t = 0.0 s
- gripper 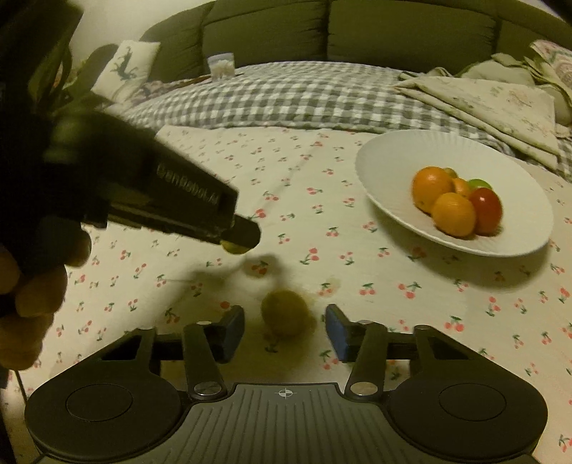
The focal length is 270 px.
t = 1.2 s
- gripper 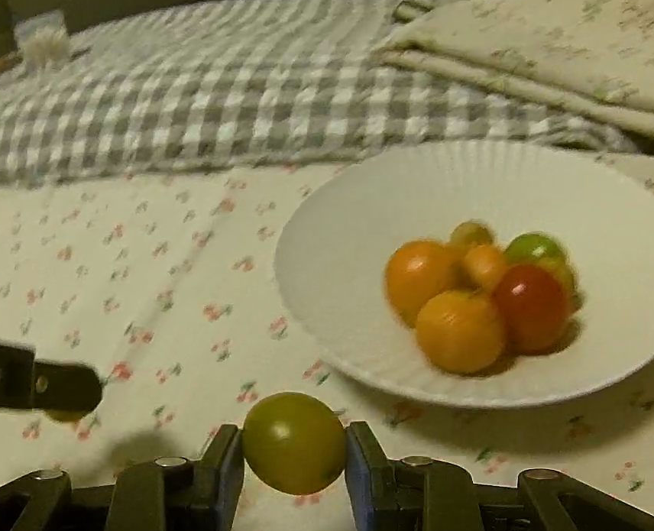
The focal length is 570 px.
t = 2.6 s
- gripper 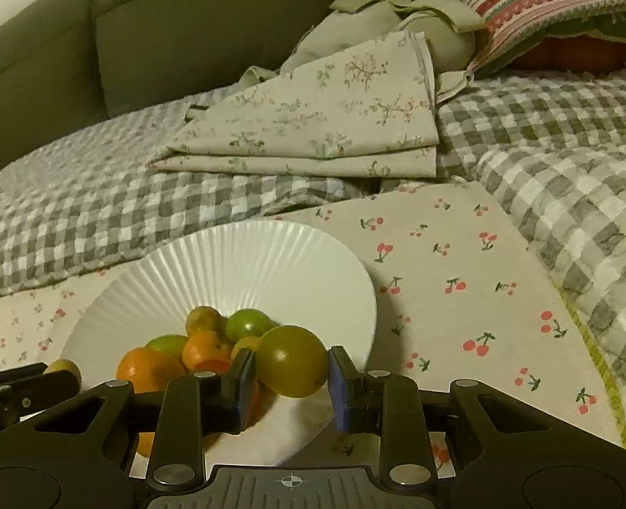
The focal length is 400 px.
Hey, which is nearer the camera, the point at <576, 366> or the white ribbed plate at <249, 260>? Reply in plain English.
Weighing the point at <576, 366> against the white ribbed plate at <249, 260> for camera distance, the nearer is the point at <576, 366>.
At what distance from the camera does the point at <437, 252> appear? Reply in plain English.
Seen from the camera, the point at <437, 252> lies at a depth of 26.4 cm.
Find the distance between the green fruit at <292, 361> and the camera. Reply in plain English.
In this image, the depth of the green fruit at <292, 361> is roughly 12.6 cm.
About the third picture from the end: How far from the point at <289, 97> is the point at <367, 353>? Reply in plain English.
distance from the point at <367, 353> to the point at <289, 97> is roughly 45.0 cm
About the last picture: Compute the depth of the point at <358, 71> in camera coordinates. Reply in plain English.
The distance from the camera to the point at <358, 71> is 44.3 cm.
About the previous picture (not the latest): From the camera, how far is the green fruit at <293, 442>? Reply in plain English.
The distance from the camera to the green fruit at <293, 442> is 12.2 cm.
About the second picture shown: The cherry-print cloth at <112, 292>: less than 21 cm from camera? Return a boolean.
false
